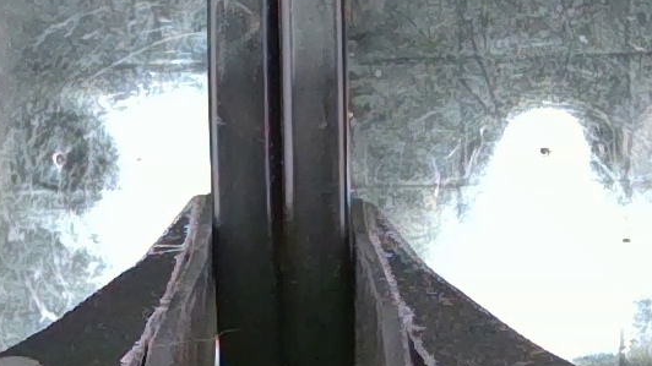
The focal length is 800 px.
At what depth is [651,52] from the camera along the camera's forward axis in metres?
0.195

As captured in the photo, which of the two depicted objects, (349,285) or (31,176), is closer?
(349,285)

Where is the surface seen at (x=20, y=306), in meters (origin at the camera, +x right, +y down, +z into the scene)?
(-0.080, 0.032, 0.207)

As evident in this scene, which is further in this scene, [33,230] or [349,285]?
[33,230]

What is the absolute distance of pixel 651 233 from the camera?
20.4 centimetres

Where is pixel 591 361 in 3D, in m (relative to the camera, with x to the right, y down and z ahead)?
(0.067, 0.045, 0.209)

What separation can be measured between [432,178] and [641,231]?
0.054 m

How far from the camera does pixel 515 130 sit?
0.200 meters

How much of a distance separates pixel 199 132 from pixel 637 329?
122mm

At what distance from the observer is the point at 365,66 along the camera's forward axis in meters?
0.196

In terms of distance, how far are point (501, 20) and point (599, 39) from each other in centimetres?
2.4

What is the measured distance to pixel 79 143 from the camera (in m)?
0.199

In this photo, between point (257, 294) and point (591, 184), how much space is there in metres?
0.114

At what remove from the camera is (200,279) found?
0.105 m

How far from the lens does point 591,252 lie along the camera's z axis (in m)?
0.205

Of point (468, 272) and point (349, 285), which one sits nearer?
point (349, 285)

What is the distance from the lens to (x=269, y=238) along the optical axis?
120mm

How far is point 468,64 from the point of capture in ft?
0.644

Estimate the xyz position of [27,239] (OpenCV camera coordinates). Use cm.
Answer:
(-7.7, 1.4, 20.4)

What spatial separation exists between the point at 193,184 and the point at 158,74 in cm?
2.9
